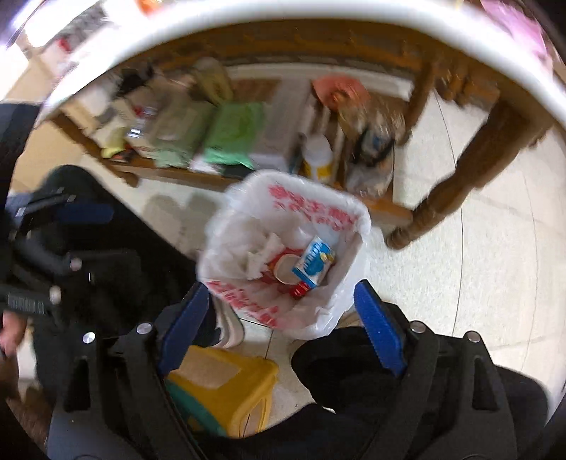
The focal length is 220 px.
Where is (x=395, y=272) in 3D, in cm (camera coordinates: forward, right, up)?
(48.8, 28.2, -11.5)

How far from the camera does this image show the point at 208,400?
10.05 inches

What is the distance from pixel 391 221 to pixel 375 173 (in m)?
0.12

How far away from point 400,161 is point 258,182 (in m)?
0.47

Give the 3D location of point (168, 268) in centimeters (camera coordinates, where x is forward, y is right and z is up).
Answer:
(32.4, -19.2, -6.9)

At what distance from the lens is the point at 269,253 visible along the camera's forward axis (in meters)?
0.47

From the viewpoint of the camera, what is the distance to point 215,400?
0.864 feet

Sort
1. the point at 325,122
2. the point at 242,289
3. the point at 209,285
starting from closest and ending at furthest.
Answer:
1. the point at 209,285
2. the point at 242,289
3. the point at 325,122

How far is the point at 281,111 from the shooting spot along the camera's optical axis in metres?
0.39

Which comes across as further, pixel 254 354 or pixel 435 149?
pixel 435 149

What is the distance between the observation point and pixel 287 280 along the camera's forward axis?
0.43 meters

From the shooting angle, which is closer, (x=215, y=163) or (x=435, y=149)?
(x=215, y=163)

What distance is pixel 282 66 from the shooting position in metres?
0.85

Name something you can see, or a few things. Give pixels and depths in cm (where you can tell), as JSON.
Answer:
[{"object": "red cup", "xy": [287, 269], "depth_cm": 43.4}, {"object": "yellow stool", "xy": [226, 382]}]

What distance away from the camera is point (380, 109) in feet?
1.36

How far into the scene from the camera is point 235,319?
1.574 ft

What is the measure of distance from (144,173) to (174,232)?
20.7 cm

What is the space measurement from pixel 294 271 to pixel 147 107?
0.56m
